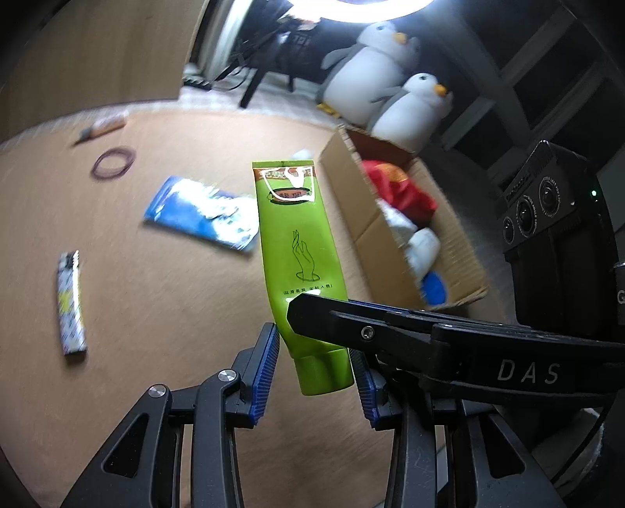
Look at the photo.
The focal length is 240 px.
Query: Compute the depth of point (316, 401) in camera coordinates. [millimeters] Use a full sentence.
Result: From the lens, point (316, 401) is about 181 millimeters away.
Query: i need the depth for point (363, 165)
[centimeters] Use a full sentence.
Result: From the viewpoint of this photo, point (363, 165) is 32.6 centimeters away.
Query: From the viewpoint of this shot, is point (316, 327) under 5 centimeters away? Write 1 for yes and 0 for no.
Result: 0
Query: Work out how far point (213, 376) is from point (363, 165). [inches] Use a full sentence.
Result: Between point (213, 376) and point (363, 165), the distance is 13.1 inches.
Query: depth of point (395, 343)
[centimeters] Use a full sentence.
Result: Measured from the camera, point (395, 343) is 7.3 centimeters away.
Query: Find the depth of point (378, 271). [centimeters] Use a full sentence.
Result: The camera is separated from point (378, 271) by 24.8 centimeters.
